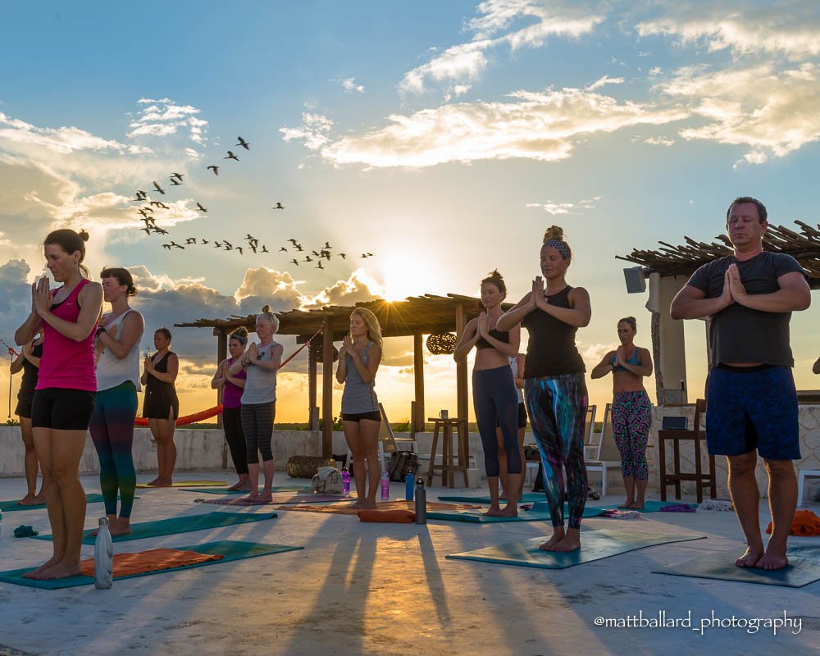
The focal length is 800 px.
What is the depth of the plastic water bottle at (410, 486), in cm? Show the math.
Opposite edges: (410, 471), (409, 501)
Real span ≈ 28.6 cm
Apparent span = sqrt((410 - 409)^2 + (501 - 471)^2) = 30 px
Depth = focal length * real span / apparent span = 800 * 28.6 / 30 = 762.7 cm
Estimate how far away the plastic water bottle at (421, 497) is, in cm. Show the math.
Opposite edges: (420, 477), (421, 524)
Real span ≈ 31.9 cm
Apparent span = sqrt((421 - 420)^2 + (524 - 477)^2) = 47 px
Depth = focal length * real span / apparent span = 800 * 31.9 / 47 = 543.0 cm
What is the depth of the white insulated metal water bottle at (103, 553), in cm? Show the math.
Opposite edges: (103, 517), (103, 589)
Real span ≈ 28.2 cm
Apparent span = 589 - 517 = 72 px
Depth = focal length * real span / apparent span = 800 * 28.2 / 72 = 313.3 cm
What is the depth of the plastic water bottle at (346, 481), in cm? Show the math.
Opposite edges: (345, 467), (346, 496)
Real span ≈ 31.8 cm
Apparent span = sqrt((346 - 345)^2 + (496 - 467)^2) = 29 px
Depth = focal length * real span / apparent span = 800 * 31.8 / 29 = 877.2 cm
